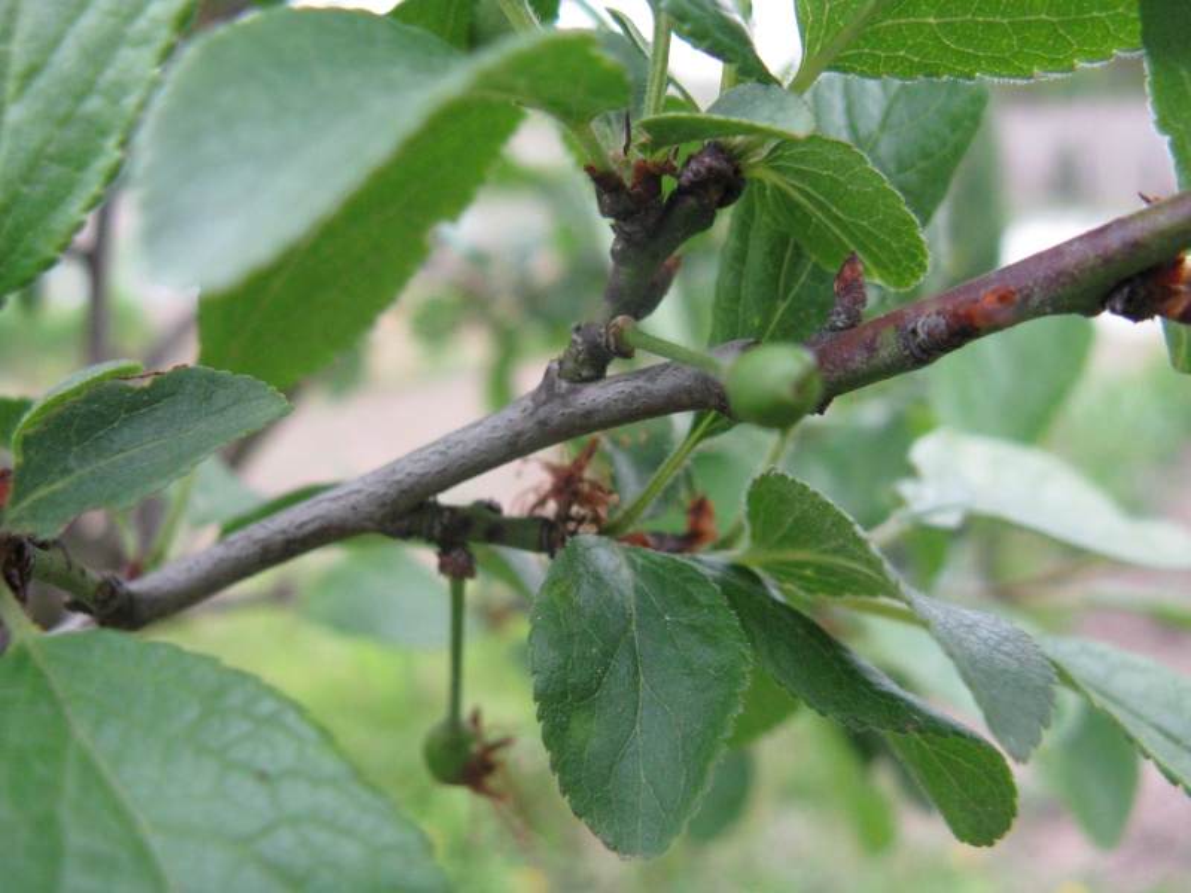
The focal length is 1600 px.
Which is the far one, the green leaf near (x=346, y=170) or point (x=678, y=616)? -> Point (x=678, y=616).
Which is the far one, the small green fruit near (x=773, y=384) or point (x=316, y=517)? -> Point (x=316, y=517).
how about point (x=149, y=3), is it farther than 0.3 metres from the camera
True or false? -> False.
